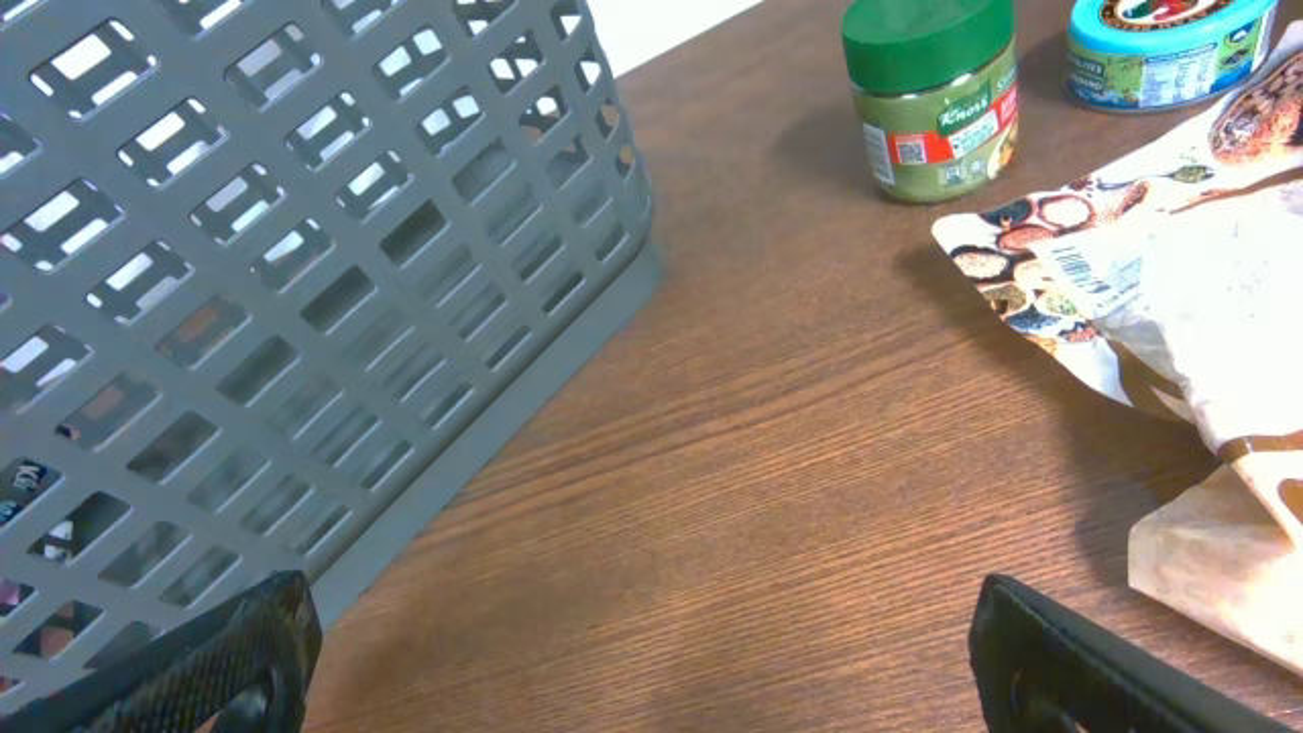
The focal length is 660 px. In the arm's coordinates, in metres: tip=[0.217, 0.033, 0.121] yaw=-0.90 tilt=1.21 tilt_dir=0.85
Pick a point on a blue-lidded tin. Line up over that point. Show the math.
Blue-lidded tin: at (1161, 51)
Going straight down, the gripper lands: below the image
Gap right in the image ≈ 0.185 m
Gap up in the image ≈ 0.245 m
Image right, in the arm's axes = (cos(yaw), sin(yaw)) = (cos(-0.90), sin(-0.90)) = (0.622, -0.783)
Image up, in the arm's axes = (-sin(yaw), cos(yaw)) = (0.783, 0.622)
Move = gap right × image right + gap up × image up = 0.185 × (0.622, -0.783) + 0.245 × (0.783, 0.622) = (0.307, 0.008) m
Target = tip + move = (0.217, 0.033) + (0.307, 0.008) = (0.524, 0.041) m
Distance to move = √(0.307² + 0.008²) = 0.307 m
Lined up to begin with (within 0.02 m)? 0.307 ≥ 0.02, so no
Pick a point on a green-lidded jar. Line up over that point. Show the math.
Green-lidded jar: at (929, 47)
Going straight down, the gripper lands: below the image
Gap right in the image ≈ 0.093 m
Gap up in the image ≈ 0.226 m
Image right, in the arm's axes = (cos(yaw), sin(yaw)) = (cos(-0.90), sin(-0.90)) = (0.622, -0.783)
Image up, in the arm's axes = (-sin(yaw), cos(yaw)) = (0.783, 0.622)
Move = gap right × image right + gap up × image up = 0.093 × (0.622, -0.783) + 0.226 × (0.783, 0.622) = (0.235, 0.068) m
Target = tip + move = (0.217, 0.033) + (0.235, 0.068) = (0.452, 0.101) m
Distance to move = √(0.235² + 0.068²) = 0.245 m
Lined up to begin with (within 0.02 m)? 0.245 ≥ 0.02, so no
